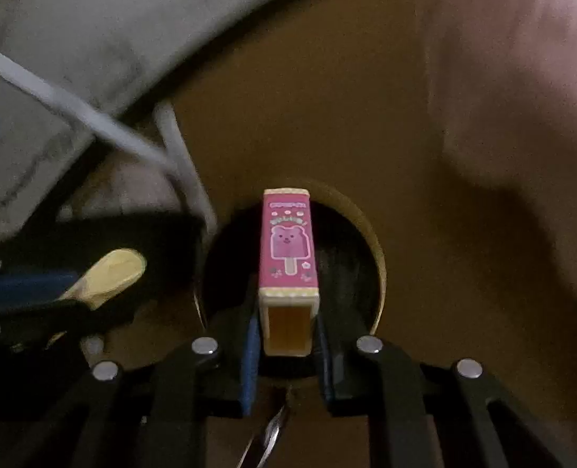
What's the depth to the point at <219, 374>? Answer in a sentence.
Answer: I'd say 7.4 cm.
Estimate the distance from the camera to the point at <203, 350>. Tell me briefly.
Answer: Around 7.7 cm.
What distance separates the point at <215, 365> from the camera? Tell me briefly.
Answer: Somewhere near 7.5 cm.
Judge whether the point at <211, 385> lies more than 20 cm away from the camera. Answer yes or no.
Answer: no
